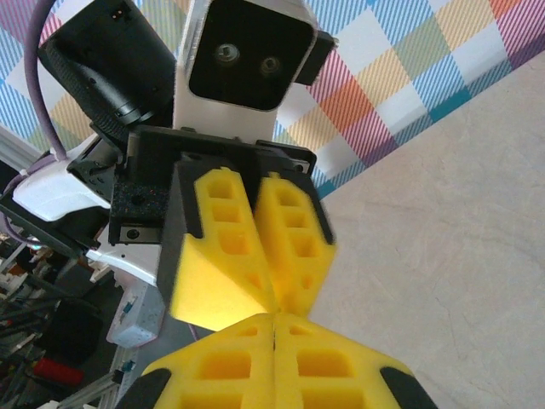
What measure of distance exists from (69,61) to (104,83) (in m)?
0.019

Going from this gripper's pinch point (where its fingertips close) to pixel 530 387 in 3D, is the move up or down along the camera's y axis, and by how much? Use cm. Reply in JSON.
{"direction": "down", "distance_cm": 14.7}

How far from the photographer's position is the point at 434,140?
64.4 cm

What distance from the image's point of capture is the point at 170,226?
12.5cm

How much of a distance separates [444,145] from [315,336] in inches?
25.37

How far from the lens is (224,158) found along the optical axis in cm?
14.8

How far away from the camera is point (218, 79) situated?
0.140 metres

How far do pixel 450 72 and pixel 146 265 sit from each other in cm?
69.0

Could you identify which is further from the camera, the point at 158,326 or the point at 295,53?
the point at 158,326

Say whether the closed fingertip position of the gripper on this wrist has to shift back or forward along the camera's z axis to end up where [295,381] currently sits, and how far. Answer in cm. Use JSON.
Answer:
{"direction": "back", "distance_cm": 3.4}

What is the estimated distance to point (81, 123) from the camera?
2.258ft

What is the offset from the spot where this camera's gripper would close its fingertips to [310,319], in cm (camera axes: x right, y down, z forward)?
(7.0, 16.1, 48.0)

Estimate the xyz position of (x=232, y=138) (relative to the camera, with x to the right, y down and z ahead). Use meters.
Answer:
(-0.018, -0.033, 0.167)

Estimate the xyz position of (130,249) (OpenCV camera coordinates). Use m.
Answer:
(-0.202, 0.064, 0.488)

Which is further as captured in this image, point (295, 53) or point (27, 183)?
point (27, 183)

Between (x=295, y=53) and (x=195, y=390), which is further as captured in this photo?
(x=295, y=53)

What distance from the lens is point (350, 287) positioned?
55.8 cm

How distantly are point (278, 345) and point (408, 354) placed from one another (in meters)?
0.432

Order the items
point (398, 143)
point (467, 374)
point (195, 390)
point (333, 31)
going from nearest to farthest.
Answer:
point (195, 390)
point (467, 374)
point (333, 31)
point (398, 143)

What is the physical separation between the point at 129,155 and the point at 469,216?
504mm

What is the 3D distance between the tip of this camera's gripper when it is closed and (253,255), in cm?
2.7

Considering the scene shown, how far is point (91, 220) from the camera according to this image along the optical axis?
45.5 centimetres

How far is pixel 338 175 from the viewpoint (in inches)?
32.03

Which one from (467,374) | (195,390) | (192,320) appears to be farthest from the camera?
(467,374)

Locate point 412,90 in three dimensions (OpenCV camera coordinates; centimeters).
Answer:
(30.4, -24.2, 70.1)

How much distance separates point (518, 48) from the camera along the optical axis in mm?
667

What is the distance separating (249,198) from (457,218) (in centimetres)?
45.5
